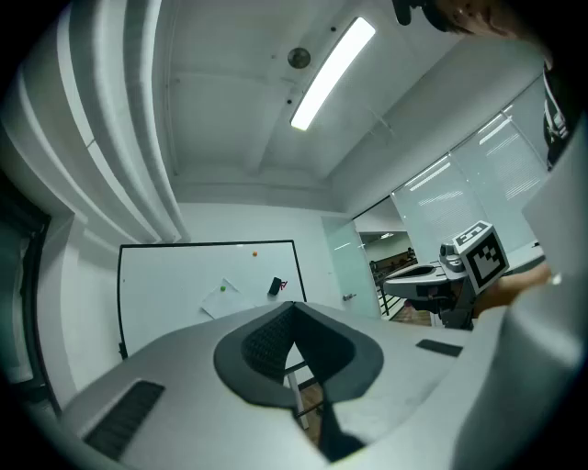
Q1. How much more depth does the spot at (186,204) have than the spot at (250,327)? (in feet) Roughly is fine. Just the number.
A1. 5

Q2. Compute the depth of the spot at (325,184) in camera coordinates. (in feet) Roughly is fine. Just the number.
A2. 10

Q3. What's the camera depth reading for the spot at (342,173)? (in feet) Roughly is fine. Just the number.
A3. 9

